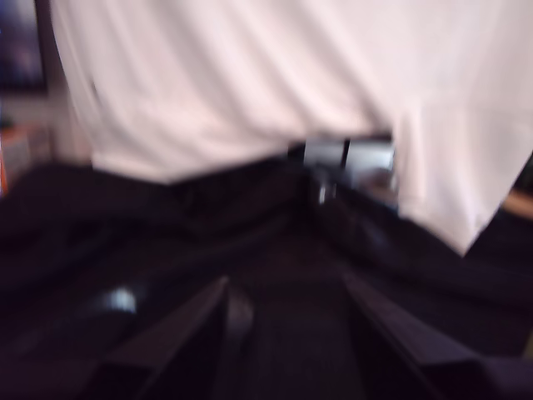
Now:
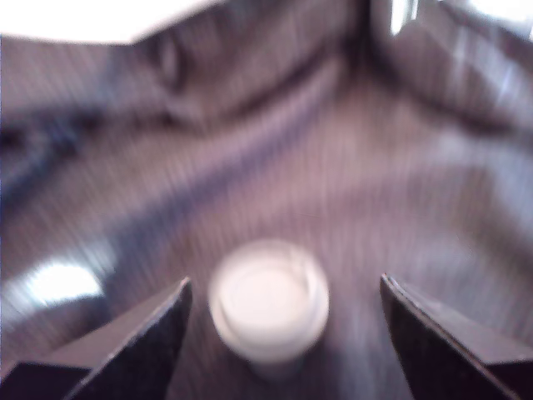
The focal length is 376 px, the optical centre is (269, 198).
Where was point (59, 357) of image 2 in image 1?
on the gripper
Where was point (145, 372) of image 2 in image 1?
on the gripper
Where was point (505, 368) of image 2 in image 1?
on the gripper
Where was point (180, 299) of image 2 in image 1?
on the gripper
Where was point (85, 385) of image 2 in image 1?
on the gripper
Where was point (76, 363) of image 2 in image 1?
on the gripper
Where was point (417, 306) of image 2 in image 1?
on the gripper
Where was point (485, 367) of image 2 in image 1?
on the gripper
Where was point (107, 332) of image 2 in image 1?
on the gripper
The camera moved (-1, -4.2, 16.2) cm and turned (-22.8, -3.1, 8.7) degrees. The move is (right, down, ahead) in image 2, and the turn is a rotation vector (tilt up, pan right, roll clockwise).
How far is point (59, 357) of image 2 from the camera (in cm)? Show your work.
Same point in image 1: it moves with the camera, so can't triangulate
Depth by eye: about 8.0 cm
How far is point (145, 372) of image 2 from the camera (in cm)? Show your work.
Same point in image 1: it moves with the camera, so can't triangulate
Depth by eye: about 9.8 cm
